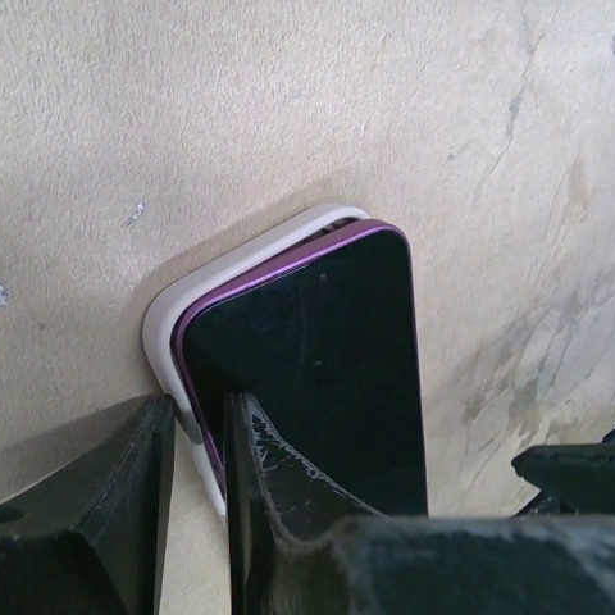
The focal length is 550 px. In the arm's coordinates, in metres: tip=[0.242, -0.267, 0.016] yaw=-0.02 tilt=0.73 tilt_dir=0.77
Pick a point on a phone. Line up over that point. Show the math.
Phone: at (299, 336)
Where the gripper would land: (201, 405)
Error right in the image ≈ 0.024 m
Error up in the image ≈ 0.018 m
Image right, in the arm's axes = (cos(yaw), sin(yaw)) = (cos(-0.02), sin(-0.02)) = (1.000, -0.020)
Image up, in the arm's axes = (-sin(yaw), cos(yaw)) = (0.020, 1.000)
Move = error right × image right + error up × image up = 0.024 × (1.000, -0.020) + 0.018 × (0.020, 1.000) = (0.024, 0.018) m
Target = tip + move = (0.242, -0.267) + (0.024, 0.018) = (0.266, -0.249) m
Distance to move = √(0.024² + 0.018²) = 0.030 m
Lined up to begin with (within 0.02 m)? 0.030 ≥ 0.02, so no
